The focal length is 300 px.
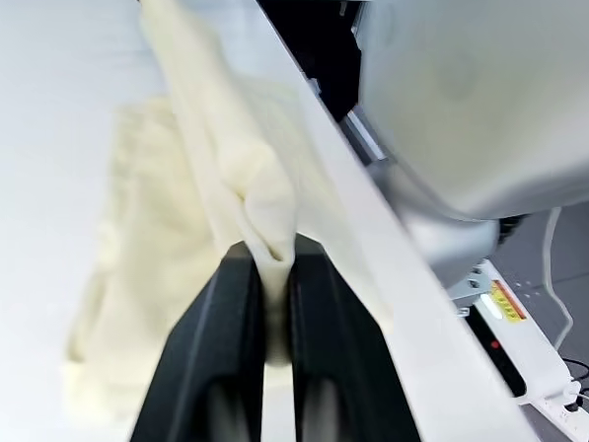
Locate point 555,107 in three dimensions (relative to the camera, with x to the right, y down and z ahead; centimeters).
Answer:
(9.9, -4.3, 11.4)

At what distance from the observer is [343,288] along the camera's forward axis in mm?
63

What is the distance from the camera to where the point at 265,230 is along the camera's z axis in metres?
0.077

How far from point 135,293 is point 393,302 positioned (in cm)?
13.6

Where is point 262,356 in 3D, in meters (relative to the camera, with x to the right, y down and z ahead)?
(-0.007, 0.029, 0.063)

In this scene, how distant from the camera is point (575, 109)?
0.110 metres

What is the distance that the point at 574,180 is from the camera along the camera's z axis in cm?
12.8

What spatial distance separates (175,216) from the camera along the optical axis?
18.0 centimetres

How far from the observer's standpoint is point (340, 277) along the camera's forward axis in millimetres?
65

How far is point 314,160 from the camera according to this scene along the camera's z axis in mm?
243

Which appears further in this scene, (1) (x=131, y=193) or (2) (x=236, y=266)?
(1) (x=131, y=193)

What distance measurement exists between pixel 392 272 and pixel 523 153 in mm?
88

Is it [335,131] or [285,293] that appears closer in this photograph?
[285,293]

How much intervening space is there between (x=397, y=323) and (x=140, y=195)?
171 millimetres

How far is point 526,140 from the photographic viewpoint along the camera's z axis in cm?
12.7

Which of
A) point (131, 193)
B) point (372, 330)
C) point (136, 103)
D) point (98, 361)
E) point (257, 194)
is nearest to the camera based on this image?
point (372, 330)

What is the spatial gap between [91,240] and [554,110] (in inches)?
9.21

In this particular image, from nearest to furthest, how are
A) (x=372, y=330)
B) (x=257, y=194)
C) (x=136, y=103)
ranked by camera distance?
(x=372, y=330) < (x=257, y=194) < (x=136, y=103)

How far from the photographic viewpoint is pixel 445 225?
0.770 feet

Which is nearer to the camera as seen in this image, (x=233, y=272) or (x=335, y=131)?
(x=233, y=272)

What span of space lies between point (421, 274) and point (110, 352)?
168mm

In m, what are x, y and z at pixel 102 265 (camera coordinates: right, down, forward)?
(-0.103, 0.024, 0.161)

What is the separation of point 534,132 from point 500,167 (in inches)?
0.82
